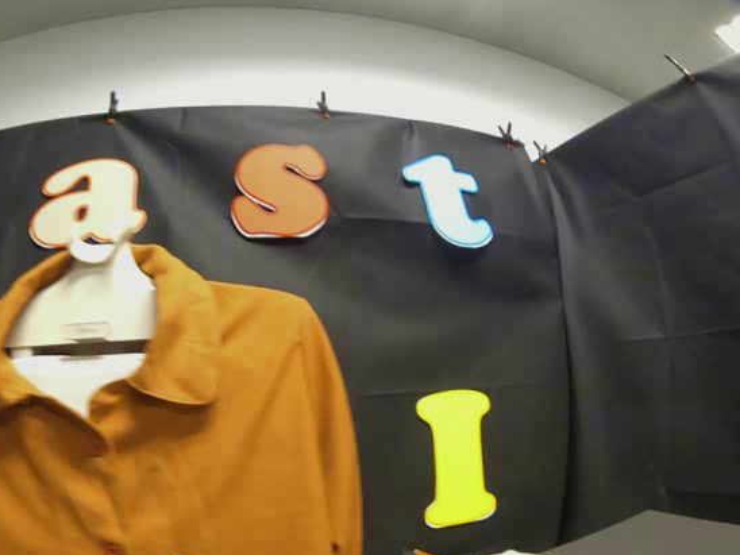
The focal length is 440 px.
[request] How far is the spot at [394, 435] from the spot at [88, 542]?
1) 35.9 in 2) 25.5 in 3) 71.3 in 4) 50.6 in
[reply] 2
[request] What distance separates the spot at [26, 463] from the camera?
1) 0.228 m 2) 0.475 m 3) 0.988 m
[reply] 1
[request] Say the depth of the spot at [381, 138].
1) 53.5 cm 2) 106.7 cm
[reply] 2
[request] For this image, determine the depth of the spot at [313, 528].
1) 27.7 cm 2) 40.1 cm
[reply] 1
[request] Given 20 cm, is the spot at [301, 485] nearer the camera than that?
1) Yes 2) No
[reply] 2
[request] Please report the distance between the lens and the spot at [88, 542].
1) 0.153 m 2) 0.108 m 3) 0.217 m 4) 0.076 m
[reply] 3
